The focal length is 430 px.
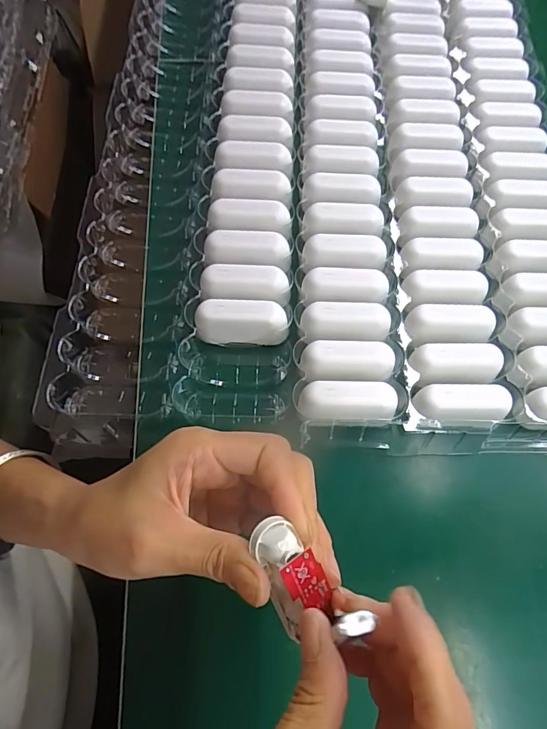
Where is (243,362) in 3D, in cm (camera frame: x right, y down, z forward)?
(-2.0, 0.1, 31.3)

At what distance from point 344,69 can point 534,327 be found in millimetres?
291

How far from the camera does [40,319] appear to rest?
0.97m

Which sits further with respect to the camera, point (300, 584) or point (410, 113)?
point (410, 113)

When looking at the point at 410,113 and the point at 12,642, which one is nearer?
the point at 12,642

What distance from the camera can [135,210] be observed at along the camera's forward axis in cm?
37.4

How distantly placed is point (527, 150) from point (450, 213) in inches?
4.06

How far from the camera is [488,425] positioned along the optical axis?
262 millimetres

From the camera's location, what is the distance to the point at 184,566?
6.99 inches

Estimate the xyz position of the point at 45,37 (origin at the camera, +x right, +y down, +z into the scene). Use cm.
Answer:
(-42.4, -61.1, 92.3)

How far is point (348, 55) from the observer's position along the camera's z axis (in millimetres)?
418

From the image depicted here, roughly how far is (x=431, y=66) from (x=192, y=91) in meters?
0.22

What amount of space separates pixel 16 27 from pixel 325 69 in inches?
31.32

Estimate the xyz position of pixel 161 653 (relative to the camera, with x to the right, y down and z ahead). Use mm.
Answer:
(-77, 203, 293)

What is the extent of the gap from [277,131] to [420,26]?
0.20 meters

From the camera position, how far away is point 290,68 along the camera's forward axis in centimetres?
41.8

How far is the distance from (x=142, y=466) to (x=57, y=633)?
0.22 metres

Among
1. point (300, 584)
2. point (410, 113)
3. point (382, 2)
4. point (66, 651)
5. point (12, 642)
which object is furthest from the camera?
point (382, 2)

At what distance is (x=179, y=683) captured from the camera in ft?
0.93

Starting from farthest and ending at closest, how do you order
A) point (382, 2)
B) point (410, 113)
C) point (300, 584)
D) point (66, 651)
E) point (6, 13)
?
point (6, 13) → point (382, 2) → point (410, 113) → point (66, 651) → point (300, 584)

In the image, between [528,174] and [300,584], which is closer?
[300,584]

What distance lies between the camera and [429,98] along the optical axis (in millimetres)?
395

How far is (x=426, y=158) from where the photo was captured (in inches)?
14.31
